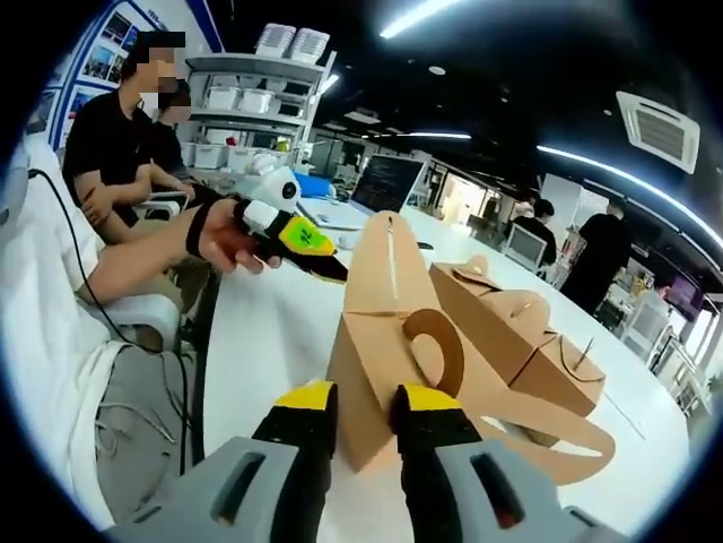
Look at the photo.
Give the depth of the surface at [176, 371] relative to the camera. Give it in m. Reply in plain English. Estimated at 0.23 m.
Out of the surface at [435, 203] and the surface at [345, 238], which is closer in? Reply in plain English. That's the surface at [345, 238].
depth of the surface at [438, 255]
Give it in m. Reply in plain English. Its depth is about 0.68 m.
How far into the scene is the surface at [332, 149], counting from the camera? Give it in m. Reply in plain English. Its depth is about 5.32 m.
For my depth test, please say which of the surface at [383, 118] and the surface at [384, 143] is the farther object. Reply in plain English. It would be the surface at [384, 143].
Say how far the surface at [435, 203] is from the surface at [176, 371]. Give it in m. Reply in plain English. About 5.68 m.
